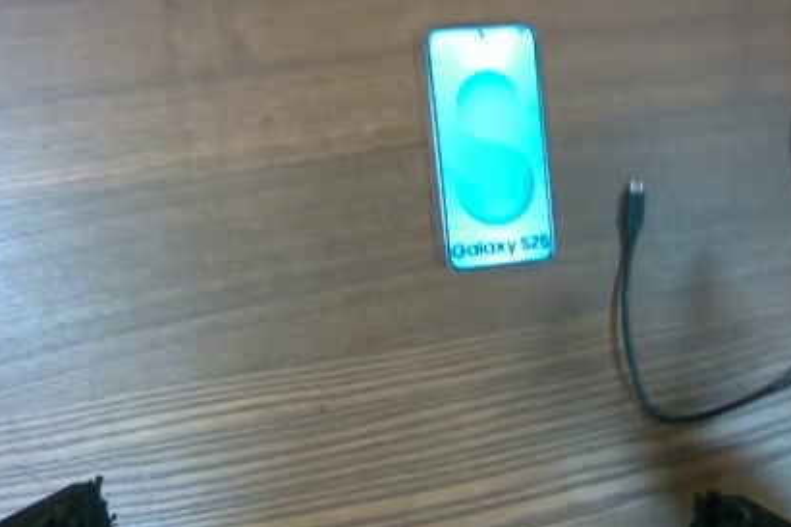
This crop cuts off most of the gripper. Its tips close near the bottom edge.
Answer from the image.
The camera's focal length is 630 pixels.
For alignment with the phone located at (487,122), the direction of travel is right.
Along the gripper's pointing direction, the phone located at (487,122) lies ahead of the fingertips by 325 millimeters.
